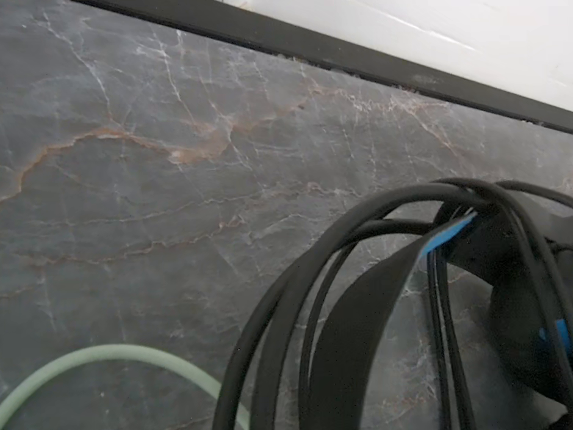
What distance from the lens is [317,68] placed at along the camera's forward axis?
0.225 metres

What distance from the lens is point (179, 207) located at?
0.572 ft

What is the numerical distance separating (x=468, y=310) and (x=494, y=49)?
184 mm

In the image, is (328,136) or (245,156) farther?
(328,136)

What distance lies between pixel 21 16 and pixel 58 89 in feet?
0.100

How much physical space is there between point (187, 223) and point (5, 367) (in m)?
0.068

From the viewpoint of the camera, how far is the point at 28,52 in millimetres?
178

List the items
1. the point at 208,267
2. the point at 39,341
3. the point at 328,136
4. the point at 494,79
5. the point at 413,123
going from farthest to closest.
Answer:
the point at 494,79
the point at 413,123
the point at 328,136
the point at 208,267
the point at 39,341

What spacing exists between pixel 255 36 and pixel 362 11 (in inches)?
2.71

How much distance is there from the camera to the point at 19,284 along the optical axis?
149 millimetres

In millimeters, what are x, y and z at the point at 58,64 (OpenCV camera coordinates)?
(-83, -53, 180)

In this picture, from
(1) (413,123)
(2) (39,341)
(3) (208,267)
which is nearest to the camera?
(2) (39,341)

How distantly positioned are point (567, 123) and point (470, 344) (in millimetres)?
240

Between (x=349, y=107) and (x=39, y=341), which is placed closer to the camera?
(x=39, y=341)

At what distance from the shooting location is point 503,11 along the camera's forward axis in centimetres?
25.0

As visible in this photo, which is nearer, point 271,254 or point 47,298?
point 47,298

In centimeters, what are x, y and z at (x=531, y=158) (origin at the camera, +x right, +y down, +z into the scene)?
(17.6, -3.8, 26.7)

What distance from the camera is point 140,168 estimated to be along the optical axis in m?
0.175

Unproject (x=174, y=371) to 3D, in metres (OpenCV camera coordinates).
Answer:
(-0.038, 0.052, 0.152)

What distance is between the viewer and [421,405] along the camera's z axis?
0.175 m

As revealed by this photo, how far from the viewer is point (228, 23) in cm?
23.3

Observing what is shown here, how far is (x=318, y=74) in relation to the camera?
0.224 metres

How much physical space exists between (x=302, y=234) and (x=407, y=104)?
11.0 centimetres
